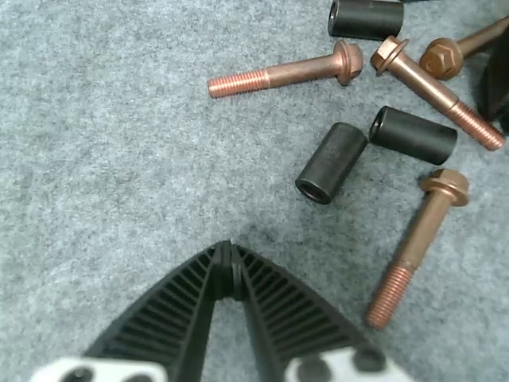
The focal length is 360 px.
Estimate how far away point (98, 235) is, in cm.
15.6
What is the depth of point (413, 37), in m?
0.19
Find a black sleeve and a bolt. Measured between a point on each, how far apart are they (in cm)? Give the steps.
Black sleeve: pixel (330, 163), depth ≈ 15.4 cm
Bolt: pixel (416, 247), depth ≈ 15.1 cm
Gap in the image plane ≈ 5.0 cm
Depth gap = 15.4 - 15.1 = 0.3 cm
Total distance = √(gap in the image plane² + depth gap²) = √(5.0² + 0.3²) = 5.0 cm
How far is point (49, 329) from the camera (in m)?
0.14
